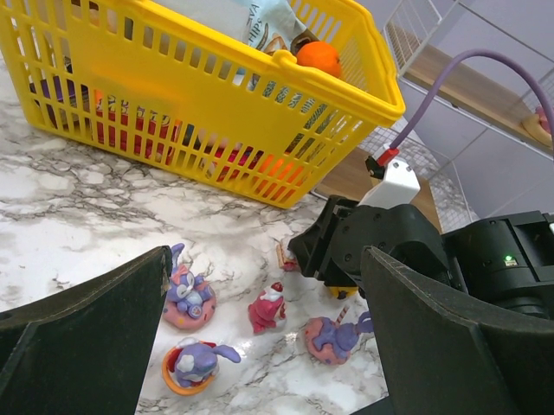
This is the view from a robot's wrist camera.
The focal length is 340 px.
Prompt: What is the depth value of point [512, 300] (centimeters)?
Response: Measured from the camera, point [512, 300] is 24.0 centimeters away.

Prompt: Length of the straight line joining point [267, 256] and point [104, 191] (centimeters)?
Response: Measured point to point, point [267, 256] and point [104, 191] are 23.1 centimeters apart.

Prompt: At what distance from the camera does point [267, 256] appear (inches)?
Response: From where the picture was taken, point [267, 256] is about 18.9 inches away.

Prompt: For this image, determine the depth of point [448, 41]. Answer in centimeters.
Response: The range from the camera to point [448, 41] is 89.9 centimeters.

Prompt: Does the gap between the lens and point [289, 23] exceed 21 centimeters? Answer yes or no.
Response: Yes.

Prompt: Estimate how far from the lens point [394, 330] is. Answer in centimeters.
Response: The z-distance from the camera to point [394, 330] is 10.9 centimeters.

